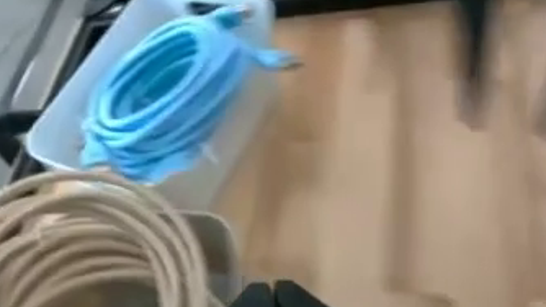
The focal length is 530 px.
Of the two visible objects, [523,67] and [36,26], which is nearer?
[523,67]

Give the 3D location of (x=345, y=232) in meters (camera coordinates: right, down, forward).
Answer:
(0.051, 0.057, 0.380)

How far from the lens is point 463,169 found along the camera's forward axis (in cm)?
39.0

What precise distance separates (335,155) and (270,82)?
0.086 metres

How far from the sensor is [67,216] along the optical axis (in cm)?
30.6

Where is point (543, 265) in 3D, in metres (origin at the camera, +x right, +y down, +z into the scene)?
(0.166, 0.070, 0.337)

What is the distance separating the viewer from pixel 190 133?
37.1cm

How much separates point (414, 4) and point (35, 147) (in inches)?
13.65

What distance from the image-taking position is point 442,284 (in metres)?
0.343

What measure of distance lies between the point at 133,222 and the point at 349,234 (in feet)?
0.513

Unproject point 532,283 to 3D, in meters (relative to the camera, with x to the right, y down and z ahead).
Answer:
(0.157, 0.080, 0.332)

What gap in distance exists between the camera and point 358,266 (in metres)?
0.363

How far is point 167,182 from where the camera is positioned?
35.2 centimetres

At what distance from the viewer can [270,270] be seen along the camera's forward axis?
375 mm

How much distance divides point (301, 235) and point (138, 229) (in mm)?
132

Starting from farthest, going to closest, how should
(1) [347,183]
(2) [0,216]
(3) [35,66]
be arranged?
(3) [35,66], (1) [347,183], (2) [0,216]

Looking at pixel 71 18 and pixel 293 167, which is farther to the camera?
pixel 71 18

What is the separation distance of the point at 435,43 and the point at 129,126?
262 millimetres

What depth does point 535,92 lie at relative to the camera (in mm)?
414

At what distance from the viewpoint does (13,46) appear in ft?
6.979

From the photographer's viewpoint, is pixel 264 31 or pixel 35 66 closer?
pixel 264 31

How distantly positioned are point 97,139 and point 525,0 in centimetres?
36.4

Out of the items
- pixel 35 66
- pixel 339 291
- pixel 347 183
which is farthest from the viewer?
pixel 35 66
